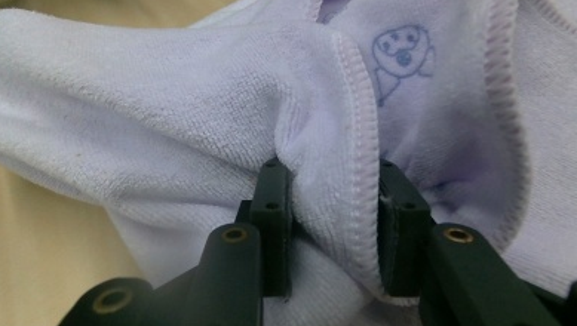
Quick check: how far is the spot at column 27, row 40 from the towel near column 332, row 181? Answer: Approximately 15.7 cm.
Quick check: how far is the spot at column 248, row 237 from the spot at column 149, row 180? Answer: Approximately 7.0 cm.
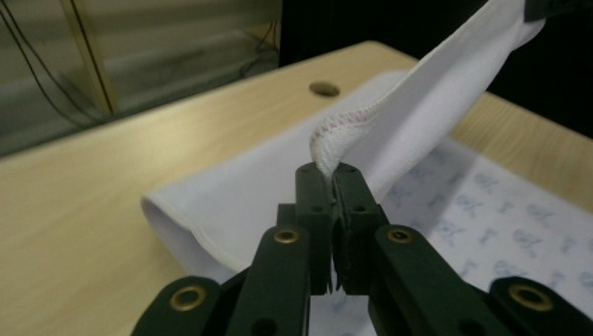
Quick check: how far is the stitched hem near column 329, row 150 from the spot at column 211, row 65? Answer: Approximately 192.1 cm.
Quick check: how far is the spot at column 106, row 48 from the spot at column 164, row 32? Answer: Approximately 25.9 cm.
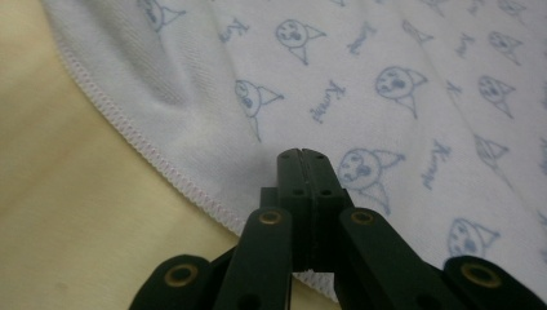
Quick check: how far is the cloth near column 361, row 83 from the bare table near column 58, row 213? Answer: Approximately 15.7 cm.
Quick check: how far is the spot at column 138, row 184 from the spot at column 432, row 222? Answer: Approximately 12.3 cm.
